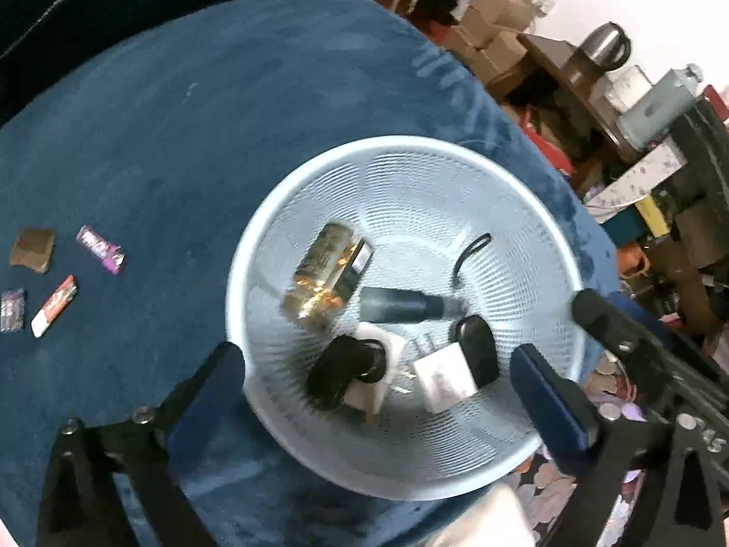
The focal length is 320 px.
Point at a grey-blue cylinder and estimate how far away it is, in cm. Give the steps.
Position in the image: (397, 307)
Opposite edges: (412, 324), (414, 290)
Apparent span = √((414 - 412)² + (324 - 290)²) = 34 px
Actual span ≈ 2.7 cm
Distance from the camera = focal length × actual span / apparent span = 320 × 2.7 / 34 = 25.4 cm
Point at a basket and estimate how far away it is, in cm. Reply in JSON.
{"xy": [257, 242], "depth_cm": 19.1}
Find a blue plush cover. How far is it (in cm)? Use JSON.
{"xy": [174, 117], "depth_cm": 30.2}
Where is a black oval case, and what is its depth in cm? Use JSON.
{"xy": [477, 351], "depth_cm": 25.1}
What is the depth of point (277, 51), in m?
0.376
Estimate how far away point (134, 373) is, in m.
0.200
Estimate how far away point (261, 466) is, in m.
0.197
